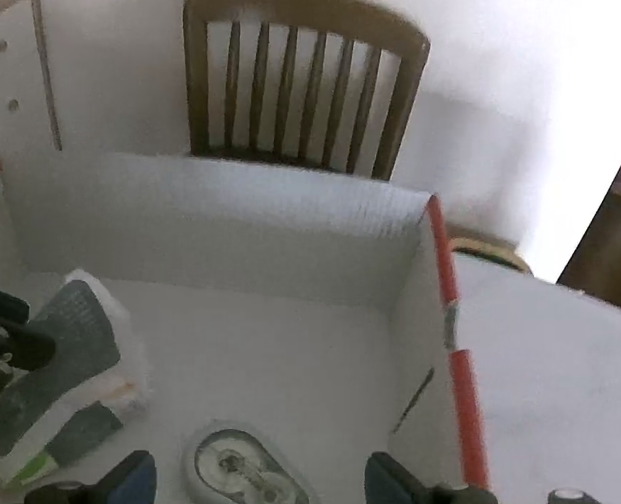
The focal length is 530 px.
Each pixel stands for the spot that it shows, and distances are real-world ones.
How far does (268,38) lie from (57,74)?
19.42 inches

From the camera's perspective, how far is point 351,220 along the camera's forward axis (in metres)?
0.328

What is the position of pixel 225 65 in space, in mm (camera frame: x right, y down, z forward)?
(-163, -382, 1015)

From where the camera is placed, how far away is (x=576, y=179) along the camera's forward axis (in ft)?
3.611

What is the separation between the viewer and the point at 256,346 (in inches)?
13.71

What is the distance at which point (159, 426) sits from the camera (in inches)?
11.59

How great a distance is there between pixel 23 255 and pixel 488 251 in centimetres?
108.5

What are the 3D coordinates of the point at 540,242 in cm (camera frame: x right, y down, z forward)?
(57.6, -4.1, 124.0)

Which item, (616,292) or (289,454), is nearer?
(289,454)

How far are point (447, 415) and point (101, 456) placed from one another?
195mm

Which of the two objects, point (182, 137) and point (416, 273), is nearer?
point (416, 273)

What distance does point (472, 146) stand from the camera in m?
1.098

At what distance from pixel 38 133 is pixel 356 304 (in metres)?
0.992

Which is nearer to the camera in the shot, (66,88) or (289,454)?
(289,454)

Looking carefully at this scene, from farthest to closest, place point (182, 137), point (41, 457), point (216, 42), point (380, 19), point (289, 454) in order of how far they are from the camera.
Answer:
1. point (182, 137)
2. point (216, 42)
3. point (380, 19)
4. point (289, 454)
5. point (41, 457)

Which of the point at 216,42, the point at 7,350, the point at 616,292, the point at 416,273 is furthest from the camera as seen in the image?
the point at 616,292

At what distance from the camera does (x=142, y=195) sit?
1.041 feet

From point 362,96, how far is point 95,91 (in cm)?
59.0

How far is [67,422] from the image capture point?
26.3cm

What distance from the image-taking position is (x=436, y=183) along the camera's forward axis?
3.859 ft

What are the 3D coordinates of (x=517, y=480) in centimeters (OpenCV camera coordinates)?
(13.7, 14.1, 29.9)

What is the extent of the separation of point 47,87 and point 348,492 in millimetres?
1131

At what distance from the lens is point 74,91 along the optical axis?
1097mm
